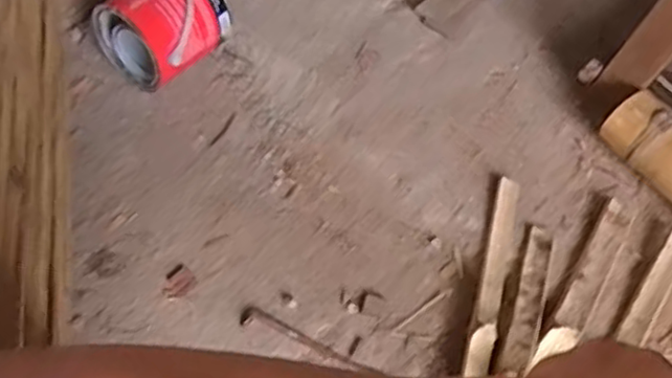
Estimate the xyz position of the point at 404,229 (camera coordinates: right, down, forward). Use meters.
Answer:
(0.098, 0.059, 1.020)

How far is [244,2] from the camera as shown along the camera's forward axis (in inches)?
47.79

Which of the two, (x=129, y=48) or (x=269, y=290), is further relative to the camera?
(x=129, y=48)

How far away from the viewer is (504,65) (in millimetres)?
1198

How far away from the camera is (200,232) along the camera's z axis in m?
0.98

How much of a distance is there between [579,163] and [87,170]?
0.74 metres

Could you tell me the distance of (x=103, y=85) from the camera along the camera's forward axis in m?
1.11

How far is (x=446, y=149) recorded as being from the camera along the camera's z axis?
107.9 cm

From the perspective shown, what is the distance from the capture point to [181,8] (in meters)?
1.08

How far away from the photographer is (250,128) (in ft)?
3.61

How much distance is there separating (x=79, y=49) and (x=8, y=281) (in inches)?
27.06

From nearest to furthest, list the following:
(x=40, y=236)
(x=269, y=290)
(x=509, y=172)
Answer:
(x=40, y=236)
(x=269, y=290)
(x=509, y=172)

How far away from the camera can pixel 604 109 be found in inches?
43.91

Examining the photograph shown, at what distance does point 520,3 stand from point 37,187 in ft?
3.07

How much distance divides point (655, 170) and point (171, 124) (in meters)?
0.73

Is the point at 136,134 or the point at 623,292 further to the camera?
the point at 136,134

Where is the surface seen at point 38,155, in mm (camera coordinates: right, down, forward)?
(-315, -35, 716)

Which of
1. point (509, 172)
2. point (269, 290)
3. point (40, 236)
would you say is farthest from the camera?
point (509, 172)

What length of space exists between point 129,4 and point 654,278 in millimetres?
842

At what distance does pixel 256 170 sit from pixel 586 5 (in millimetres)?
710

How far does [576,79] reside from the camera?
3.861 feet

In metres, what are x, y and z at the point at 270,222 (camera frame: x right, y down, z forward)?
(-0.096, 0.048, 1.009)

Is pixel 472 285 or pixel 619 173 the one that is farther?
pixel 619 173
